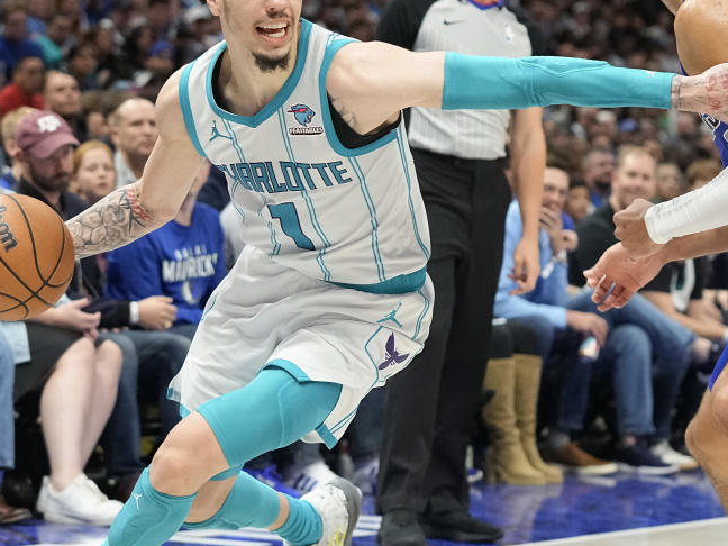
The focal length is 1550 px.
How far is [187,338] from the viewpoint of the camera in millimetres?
6357

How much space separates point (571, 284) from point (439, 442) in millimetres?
2635

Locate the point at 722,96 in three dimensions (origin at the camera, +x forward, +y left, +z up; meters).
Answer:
(3.12, -0.73, 0.36)

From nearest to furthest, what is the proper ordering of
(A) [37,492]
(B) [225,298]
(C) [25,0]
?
(B) [225,298] → (A) [37,492] → (C) [25,0]

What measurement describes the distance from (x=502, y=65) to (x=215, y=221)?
3543mm

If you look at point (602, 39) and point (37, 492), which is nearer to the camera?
point (37, 492)

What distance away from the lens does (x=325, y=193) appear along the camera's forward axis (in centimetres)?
364

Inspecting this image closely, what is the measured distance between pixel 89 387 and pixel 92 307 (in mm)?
425

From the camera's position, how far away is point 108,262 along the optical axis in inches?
259

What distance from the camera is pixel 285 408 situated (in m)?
3.57

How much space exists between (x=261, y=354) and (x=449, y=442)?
1.98 metres

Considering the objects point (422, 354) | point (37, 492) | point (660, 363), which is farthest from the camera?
point (660, 363)

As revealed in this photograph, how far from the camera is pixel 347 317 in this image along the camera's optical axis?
380cm

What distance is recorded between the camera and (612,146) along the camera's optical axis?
12913 mm

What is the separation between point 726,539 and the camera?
18.4 feet

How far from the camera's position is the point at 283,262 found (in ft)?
12.5

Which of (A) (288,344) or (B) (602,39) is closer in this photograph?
(A) (288,344)

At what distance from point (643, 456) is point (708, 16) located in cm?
495

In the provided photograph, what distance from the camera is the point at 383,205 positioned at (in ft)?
12.1

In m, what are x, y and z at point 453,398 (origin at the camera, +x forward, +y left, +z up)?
(5.70, -0.33, -0.46)

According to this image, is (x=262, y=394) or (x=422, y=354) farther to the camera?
(x=422, y=354)

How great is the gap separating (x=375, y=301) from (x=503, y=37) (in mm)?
2068

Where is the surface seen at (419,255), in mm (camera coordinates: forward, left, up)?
(3850, -139, 43)
